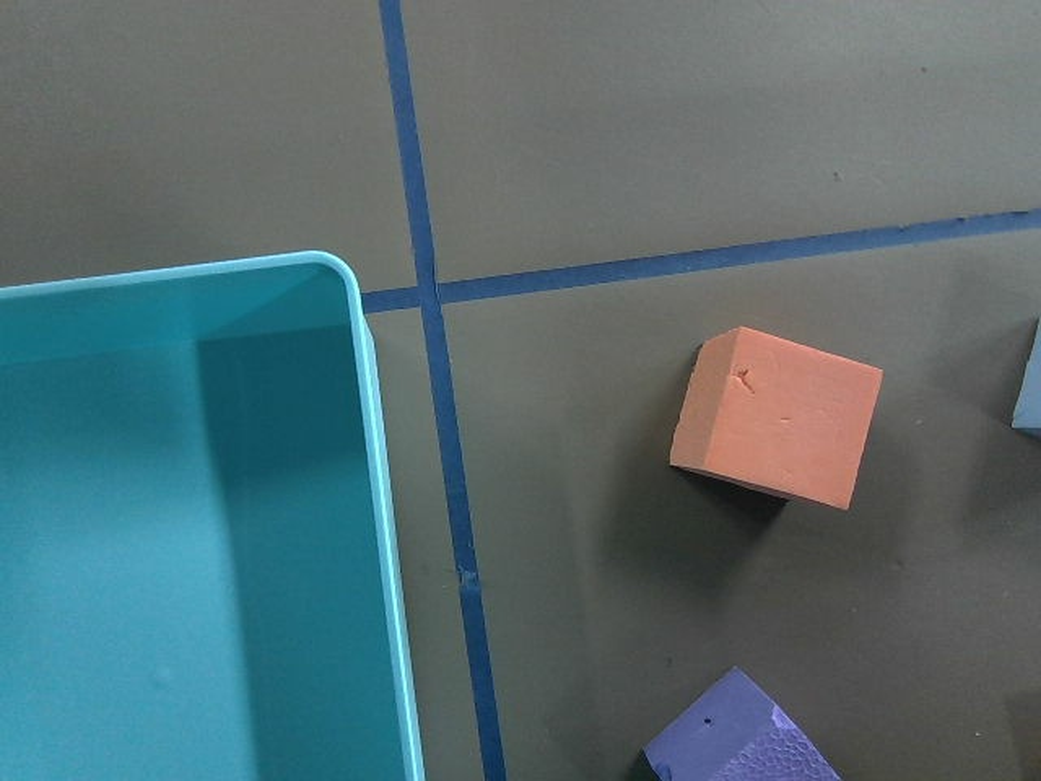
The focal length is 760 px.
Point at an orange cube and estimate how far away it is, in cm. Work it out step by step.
Location: (775, 418)
Edge pixels: (688, 390), (864, 441)
Size in pixels = sqrt((864 - 688)^2 + (441 - 390)^2) = 183 px
Real size ≈ 7.8 cm
Distance from the camera = focal length * real size / size in pixels = 760 * 7.8 / 183 = 32.4 cm
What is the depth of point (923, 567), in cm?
37.1
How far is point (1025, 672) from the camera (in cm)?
37.2
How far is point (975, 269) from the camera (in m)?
0.378
